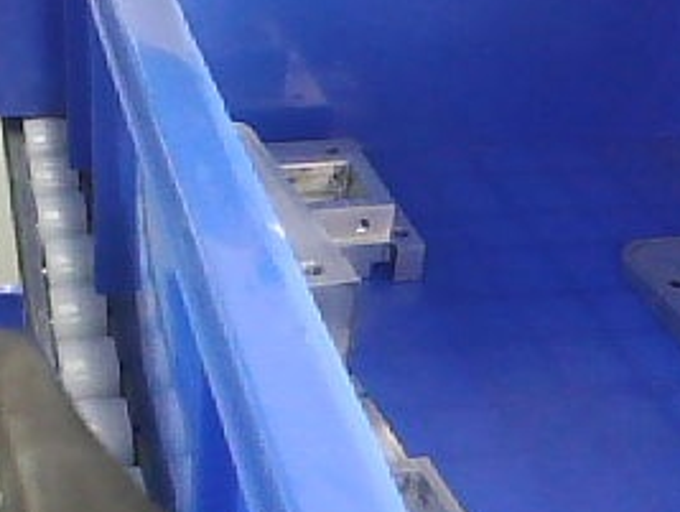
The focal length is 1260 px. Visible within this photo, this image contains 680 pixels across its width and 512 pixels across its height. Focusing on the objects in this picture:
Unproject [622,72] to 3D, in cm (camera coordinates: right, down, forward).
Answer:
(12.3, -8.1, 58.1)

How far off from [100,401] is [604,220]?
23.9cm

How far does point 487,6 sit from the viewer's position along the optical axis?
547 millimetres

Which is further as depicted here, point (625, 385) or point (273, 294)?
point (625, 385)

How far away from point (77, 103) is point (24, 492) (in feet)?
1.426

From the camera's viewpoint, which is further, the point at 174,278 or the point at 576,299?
the point at 576,299

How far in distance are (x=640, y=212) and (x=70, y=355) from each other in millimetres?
255

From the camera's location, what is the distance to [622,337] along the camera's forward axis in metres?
0.475

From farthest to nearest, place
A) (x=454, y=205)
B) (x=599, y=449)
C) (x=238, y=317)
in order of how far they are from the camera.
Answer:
(x=454, y=205), (x=599, y=449), (x=238, y=317)

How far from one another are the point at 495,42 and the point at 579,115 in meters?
0.059

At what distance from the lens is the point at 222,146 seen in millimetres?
247

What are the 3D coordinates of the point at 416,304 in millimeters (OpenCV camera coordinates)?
(28, 18, 475)

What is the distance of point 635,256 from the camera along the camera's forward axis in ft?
1.679

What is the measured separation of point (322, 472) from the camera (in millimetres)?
180

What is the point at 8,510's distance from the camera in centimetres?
8.4

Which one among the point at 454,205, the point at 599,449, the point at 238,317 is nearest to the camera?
the point at 238,317

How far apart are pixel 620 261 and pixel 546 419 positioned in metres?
0.112

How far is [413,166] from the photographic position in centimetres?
55.6

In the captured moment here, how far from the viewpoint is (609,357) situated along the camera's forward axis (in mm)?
463

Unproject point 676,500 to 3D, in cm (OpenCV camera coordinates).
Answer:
(10.2, 7.5, 40.5)

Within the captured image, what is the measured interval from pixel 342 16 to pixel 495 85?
8.1 centimetres

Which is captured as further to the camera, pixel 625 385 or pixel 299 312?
pixel 625 385

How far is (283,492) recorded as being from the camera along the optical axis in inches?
6.93
